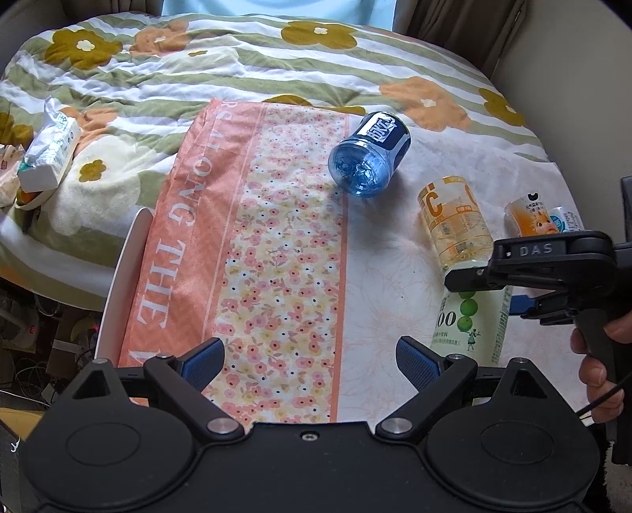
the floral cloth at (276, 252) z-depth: 0.267 m
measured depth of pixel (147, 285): 0.229 m
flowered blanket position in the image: (236, 63)
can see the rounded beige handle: false
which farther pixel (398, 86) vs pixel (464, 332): pixel (398, 86)
